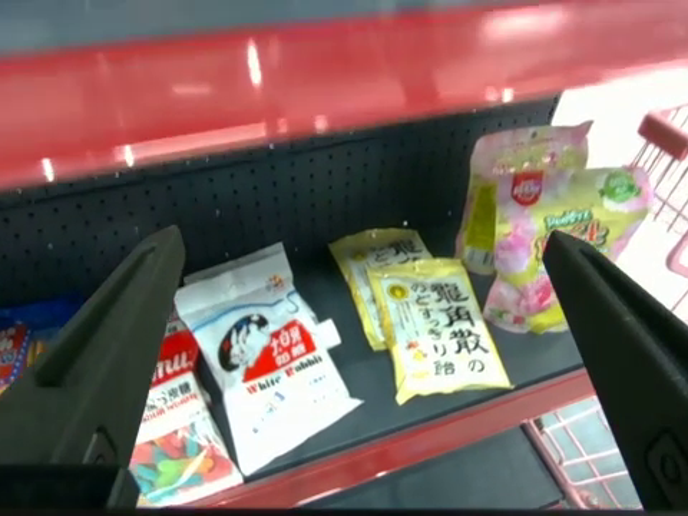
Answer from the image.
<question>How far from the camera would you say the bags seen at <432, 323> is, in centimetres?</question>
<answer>It's about 56.8 centimetres away.</answer>
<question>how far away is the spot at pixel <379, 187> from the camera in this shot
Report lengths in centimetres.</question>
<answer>Looks like 65.6 centimetres.</answer>
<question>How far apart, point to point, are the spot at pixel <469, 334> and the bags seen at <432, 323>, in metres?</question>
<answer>roughly 0.046 metres</answer>
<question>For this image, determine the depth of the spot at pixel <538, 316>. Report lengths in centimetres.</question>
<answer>Approximately 57.4 centimetres.</answer>
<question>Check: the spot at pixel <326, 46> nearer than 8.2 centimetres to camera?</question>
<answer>No.</answer>
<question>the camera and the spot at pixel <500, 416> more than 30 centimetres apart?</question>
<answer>Yes.</answer>
